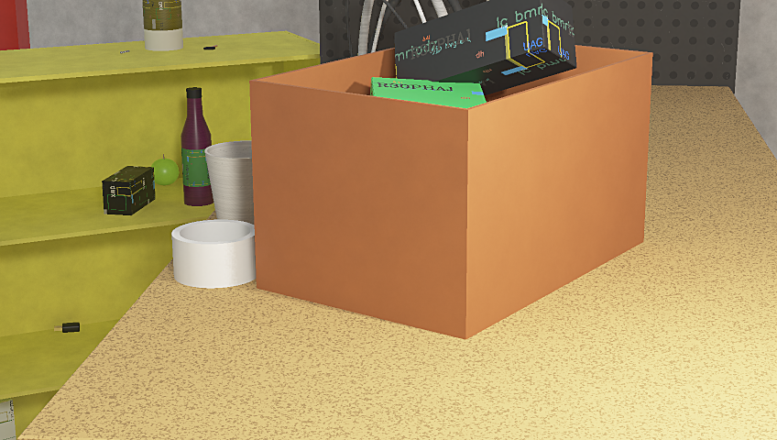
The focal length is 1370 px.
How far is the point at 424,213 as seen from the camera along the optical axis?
4.223 feet

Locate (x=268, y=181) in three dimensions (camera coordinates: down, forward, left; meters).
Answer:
(-0.039, 1.394, 0.121)

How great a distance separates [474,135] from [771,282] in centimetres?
40.7

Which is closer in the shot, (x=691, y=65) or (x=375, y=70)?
(x=375, y=70)

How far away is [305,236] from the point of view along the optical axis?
1382 millimetres

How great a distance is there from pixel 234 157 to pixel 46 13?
13.997 ft

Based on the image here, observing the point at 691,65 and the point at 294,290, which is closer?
the point at 294,290

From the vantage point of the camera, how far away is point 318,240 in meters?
1.37

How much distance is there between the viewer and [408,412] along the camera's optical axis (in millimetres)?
1136

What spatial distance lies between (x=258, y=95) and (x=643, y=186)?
0.47 m

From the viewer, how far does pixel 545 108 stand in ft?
4.42

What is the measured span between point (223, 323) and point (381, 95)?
11.48 inches

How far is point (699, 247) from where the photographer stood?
1.56 m

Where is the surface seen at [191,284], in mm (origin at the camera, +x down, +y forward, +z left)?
(68, 1446, 208)

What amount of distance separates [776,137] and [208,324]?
146.65 inches

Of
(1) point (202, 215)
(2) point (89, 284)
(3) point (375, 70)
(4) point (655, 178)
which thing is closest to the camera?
(3) point (375, 70)

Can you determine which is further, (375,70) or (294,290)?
(375,70)

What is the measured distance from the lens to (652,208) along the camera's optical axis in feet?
5.66

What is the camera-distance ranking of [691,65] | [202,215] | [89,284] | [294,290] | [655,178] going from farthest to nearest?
[89,284]
[202,215]
[691,65]
[655,178]
[294,290]

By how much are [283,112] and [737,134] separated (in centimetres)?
100.0

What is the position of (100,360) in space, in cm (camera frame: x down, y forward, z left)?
(12.8, 124.9, 26.2)

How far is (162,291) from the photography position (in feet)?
4.69

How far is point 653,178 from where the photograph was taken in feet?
6.13
